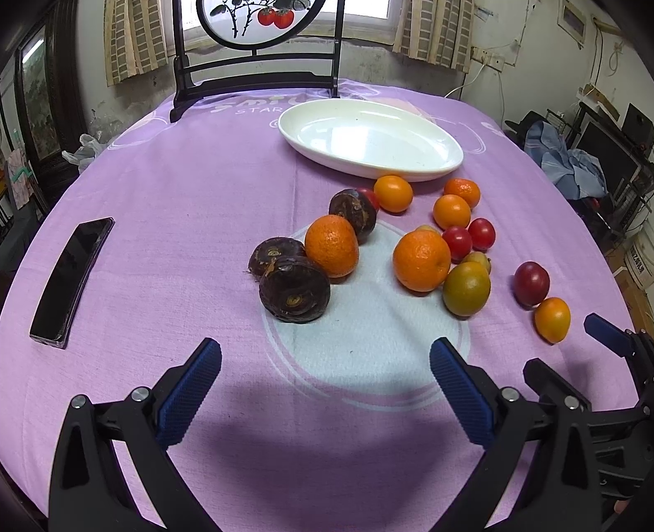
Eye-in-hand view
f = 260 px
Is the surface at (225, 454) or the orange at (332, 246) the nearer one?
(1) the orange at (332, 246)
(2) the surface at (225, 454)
(2) the surface at (225, 454)
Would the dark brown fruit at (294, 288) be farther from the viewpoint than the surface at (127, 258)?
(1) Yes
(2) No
(2) No
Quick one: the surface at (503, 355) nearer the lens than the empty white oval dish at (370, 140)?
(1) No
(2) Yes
(2) Yes
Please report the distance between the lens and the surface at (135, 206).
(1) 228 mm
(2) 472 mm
(1) 228 mm
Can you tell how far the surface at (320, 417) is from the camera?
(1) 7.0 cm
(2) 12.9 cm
(2) 12.9 cm
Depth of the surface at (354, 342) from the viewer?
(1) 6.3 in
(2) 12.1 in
(1) 6.3 in
